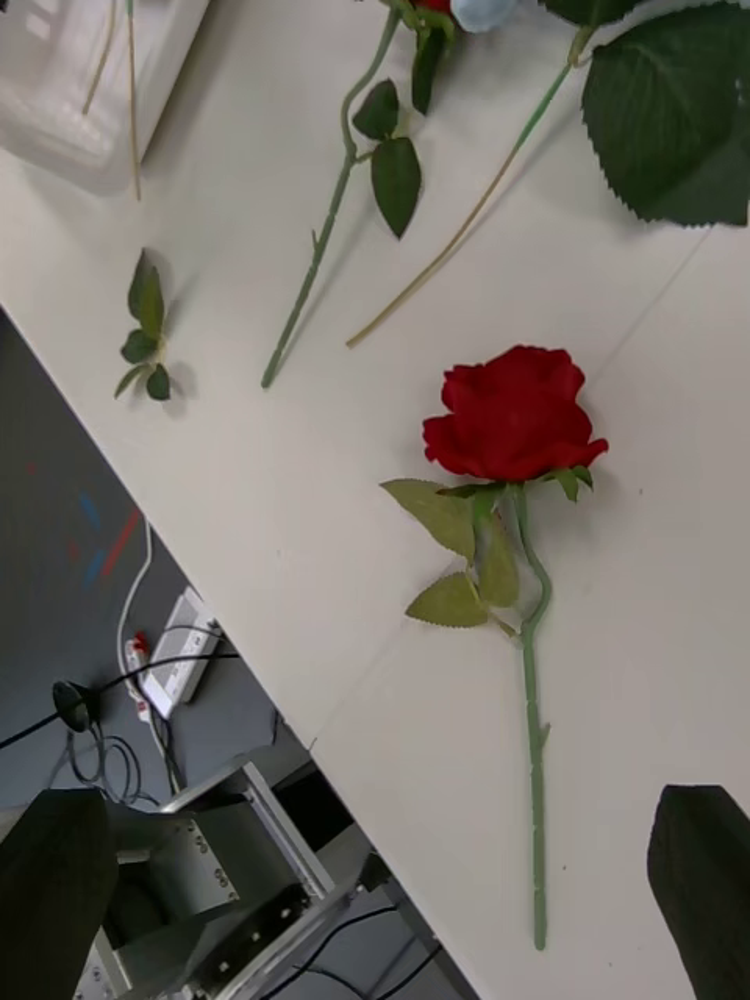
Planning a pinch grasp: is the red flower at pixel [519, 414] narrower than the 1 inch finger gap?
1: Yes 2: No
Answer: 2
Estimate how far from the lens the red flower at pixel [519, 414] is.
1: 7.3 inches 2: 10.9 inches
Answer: 2
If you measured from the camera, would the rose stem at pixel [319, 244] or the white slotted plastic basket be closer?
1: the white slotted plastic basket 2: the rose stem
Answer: 2
